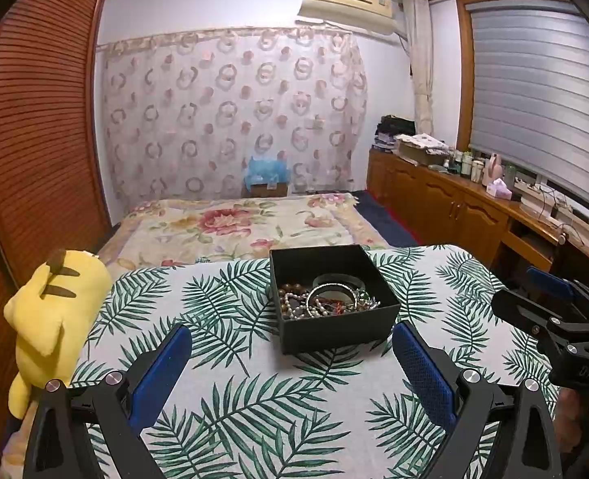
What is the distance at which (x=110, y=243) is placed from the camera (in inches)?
35.27

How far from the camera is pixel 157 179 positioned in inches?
73.90

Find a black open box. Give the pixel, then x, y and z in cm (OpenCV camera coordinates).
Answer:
[336,333], at (4.3, 9.6, 24.0)

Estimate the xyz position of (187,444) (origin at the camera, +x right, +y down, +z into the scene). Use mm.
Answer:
(-93, 175, 147)

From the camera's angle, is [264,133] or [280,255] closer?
[280,255]

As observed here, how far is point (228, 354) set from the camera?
244 millimetres

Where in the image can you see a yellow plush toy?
[55,315]

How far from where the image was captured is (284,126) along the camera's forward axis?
77.89 inches

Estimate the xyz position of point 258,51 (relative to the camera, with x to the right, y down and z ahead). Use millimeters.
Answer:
(-288, -1539, 1605)

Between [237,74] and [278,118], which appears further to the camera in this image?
[278,118]

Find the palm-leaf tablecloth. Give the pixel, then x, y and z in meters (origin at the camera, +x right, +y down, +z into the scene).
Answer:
(252, 425), at (-0.037, 0.162, 0.174)

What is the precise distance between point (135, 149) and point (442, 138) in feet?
8.509

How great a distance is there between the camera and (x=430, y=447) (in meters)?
0.142

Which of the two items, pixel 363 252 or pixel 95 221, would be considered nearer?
pixel 363 252

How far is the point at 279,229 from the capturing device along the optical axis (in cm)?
115.6

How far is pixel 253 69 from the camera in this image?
1676 mm

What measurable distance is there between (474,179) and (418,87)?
3.232ft

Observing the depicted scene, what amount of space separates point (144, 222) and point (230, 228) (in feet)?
1.473

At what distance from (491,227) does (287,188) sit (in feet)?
5.406

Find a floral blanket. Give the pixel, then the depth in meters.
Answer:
(244, 225), 1.160 meters

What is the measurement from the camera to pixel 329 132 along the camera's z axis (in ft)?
6.714
